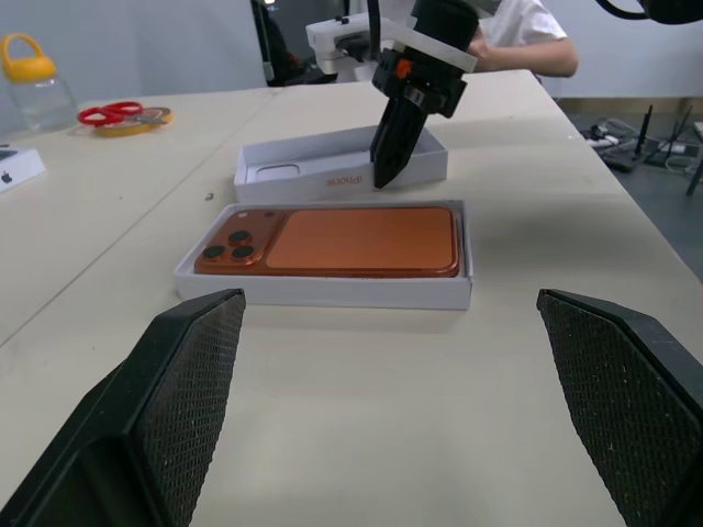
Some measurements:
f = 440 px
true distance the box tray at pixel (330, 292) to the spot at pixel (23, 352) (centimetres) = 18.4
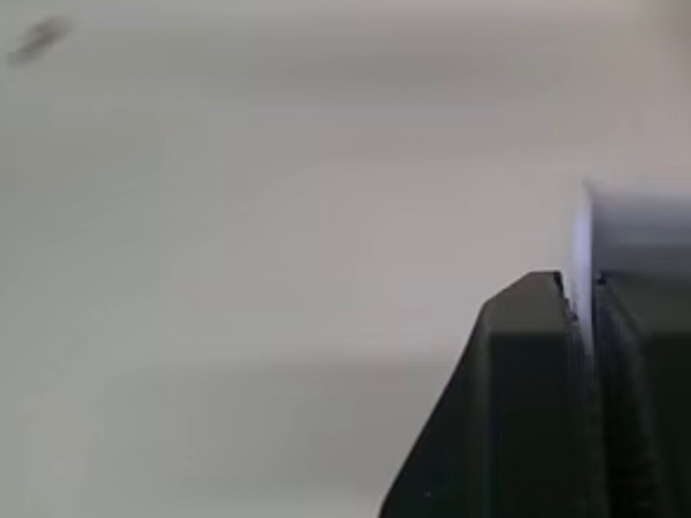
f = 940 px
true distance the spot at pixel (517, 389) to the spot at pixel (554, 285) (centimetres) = 2.2
